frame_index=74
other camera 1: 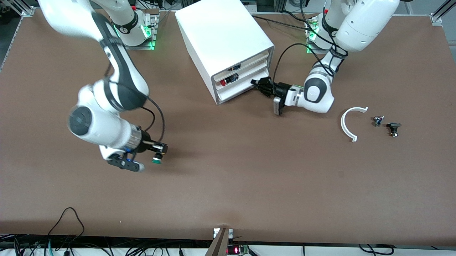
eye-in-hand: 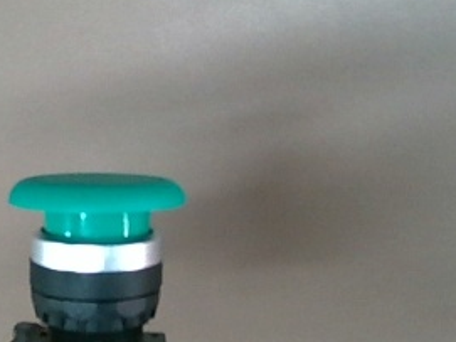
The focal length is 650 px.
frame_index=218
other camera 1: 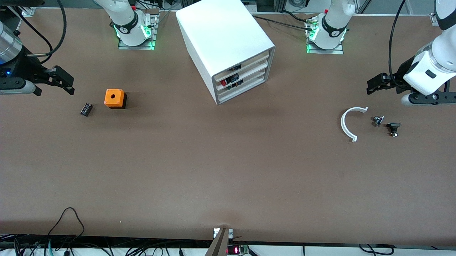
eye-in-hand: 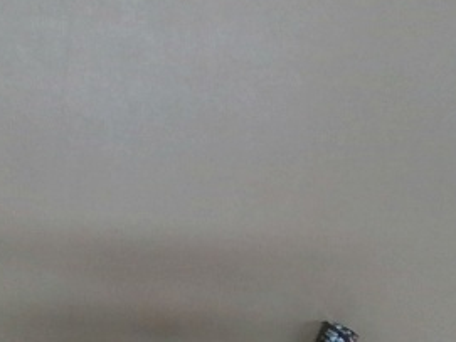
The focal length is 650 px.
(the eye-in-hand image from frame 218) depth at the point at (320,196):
24.0 inches.
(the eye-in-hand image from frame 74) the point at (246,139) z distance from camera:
13.7 inches.
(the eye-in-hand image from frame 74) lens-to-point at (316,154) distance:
13.7 inches.
